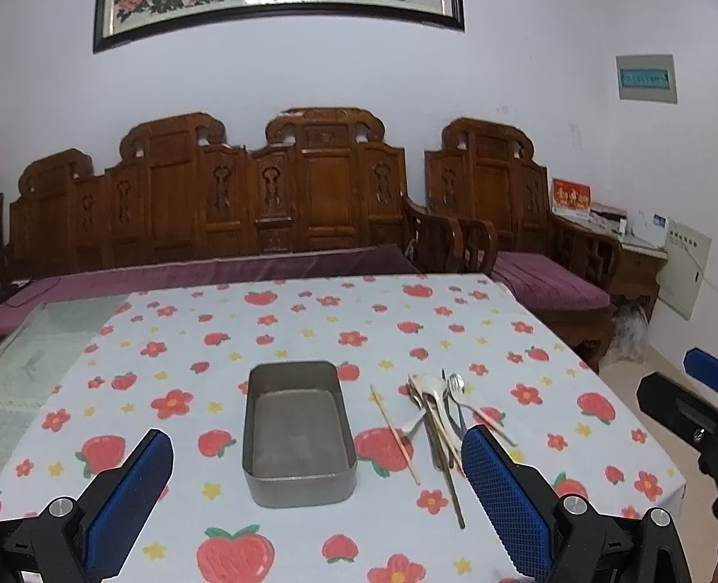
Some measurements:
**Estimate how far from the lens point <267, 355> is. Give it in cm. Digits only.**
60

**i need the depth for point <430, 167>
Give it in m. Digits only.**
1.58

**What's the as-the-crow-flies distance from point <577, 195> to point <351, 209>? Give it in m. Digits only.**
1.27

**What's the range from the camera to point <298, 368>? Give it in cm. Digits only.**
50

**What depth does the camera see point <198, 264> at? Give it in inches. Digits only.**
54

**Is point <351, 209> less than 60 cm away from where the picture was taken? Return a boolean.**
False

